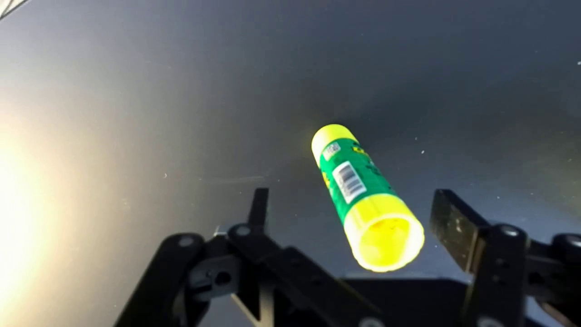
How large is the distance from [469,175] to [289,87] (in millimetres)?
161

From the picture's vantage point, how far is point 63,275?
271 mm

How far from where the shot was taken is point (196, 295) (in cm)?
11.0

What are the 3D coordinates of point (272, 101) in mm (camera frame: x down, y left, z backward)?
(-43, 13, -226)

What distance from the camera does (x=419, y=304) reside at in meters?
0.09

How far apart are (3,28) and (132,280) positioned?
0.654 ft

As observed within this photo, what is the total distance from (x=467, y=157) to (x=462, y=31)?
0.10m

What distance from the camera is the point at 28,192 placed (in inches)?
9.35

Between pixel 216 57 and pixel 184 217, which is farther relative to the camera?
pixel 184 217

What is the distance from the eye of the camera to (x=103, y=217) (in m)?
0.25

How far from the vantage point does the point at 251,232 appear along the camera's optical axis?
11.7 cm

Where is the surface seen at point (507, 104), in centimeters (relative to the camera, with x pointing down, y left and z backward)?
(-4.4, -15.7, -24.3)

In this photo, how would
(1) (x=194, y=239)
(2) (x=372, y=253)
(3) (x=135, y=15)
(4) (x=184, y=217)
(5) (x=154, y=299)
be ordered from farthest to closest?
(4) (x=184, y=217) → (3) (x=135, y=15) → (2) (x=372, y=253) → (1) (x=194, y=239) → (5) (x=154, y=299)

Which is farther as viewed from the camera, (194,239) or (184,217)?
(184,217)

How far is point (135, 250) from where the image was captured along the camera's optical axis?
26.7 cm

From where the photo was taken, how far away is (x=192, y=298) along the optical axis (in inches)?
4.21

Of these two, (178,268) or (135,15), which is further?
(135,15)

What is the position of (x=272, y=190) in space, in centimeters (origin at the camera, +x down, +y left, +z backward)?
(1.9, 1.6, -25.5)

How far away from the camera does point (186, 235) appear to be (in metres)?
0.11

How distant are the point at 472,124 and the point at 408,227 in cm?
14.7

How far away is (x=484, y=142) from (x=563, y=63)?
7.2cm

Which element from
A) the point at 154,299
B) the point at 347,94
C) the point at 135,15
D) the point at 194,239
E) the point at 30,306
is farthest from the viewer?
the point at 30,306

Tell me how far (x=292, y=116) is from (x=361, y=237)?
114 mm
